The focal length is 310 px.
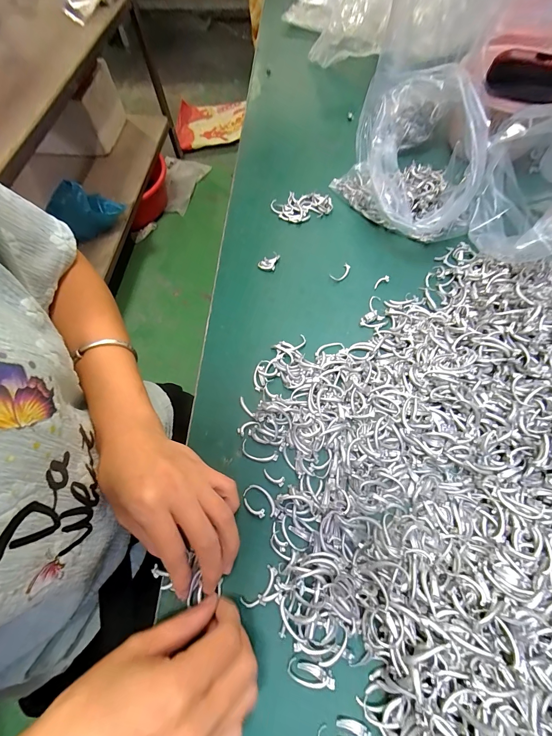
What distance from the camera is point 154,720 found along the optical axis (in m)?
0.151

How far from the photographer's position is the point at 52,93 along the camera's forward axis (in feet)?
3.572

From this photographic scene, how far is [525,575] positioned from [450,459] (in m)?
0.084

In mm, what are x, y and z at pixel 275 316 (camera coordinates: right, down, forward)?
(-1, -55, 334)

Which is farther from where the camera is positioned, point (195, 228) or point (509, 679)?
point (195, 228)

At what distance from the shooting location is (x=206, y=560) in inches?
8.21

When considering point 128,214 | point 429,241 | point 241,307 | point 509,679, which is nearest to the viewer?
point 509,679

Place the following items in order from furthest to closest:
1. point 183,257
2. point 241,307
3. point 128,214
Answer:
point 183,257 → point 128,214 → point 241,307

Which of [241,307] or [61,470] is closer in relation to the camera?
[61,470]

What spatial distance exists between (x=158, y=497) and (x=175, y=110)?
2.217 metres

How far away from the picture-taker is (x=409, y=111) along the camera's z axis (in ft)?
1.345

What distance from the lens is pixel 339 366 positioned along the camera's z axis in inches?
11.78

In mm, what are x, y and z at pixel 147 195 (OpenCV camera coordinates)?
(-552, -739, 1338)

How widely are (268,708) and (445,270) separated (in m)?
0.416

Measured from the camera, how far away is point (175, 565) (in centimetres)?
20.7

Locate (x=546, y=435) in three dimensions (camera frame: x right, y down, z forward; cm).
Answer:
(20.9, 5.2, 24.1)

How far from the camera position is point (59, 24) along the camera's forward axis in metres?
1.015

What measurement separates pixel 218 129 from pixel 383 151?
1.706 meters

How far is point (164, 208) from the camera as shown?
1.382 meters

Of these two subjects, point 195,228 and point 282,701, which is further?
point 195,228

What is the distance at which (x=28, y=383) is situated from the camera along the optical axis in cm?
18.0

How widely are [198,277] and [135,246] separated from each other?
1.205 feet
